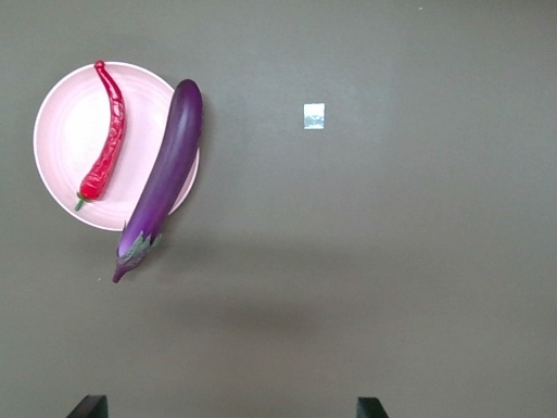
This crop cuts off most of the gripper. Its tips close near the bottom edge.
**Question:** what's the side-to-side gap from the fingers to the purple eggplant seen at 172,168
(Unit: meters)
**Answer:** left by 0.090 m

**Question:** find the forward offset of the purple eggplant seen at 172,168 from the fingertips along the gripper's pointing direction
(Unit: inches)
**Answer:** 12.7 in

